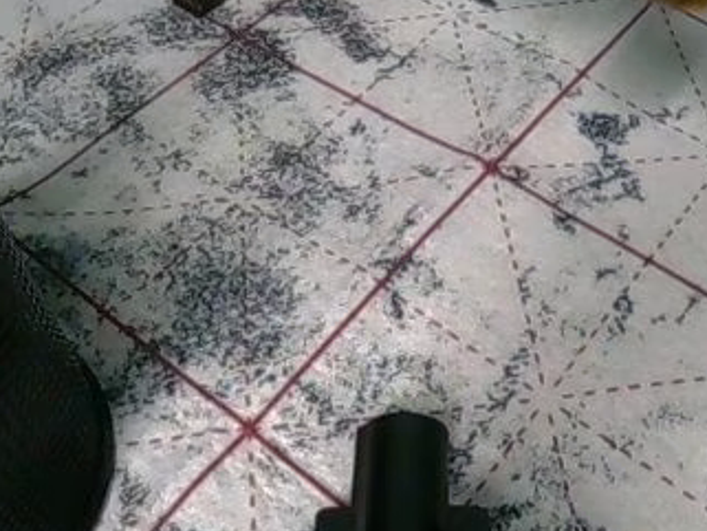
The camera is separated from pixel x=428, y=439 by 0.168 m.
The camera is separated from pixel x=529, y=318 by 0.217 m.
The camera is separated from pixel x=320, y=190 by 0.242 m.
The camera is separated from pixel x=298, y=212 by 0.238 m.
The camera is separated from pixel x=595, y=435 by 0.200 m.
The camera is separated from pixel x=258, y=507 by 0.192 m.
